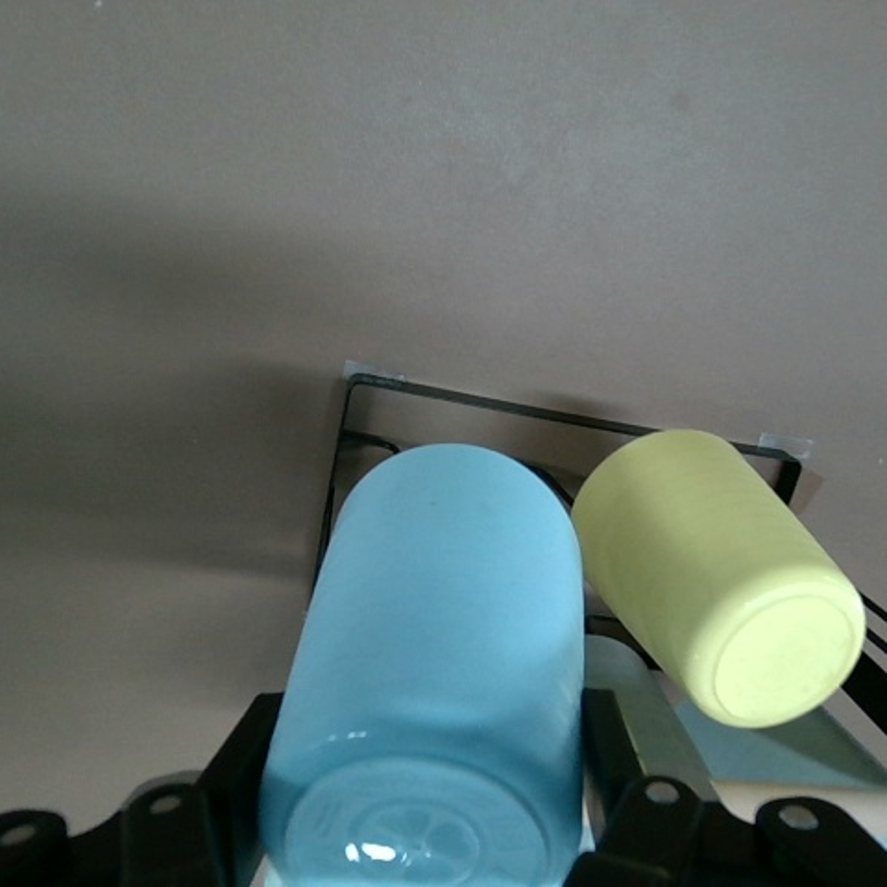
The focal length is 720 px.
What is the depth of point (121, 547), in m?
0.33
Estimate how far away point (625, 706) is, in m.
0.20
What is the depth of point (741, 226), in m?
0.33
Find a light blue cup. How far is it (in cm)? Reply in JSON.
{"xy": [425, 753], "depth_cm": 11.5}
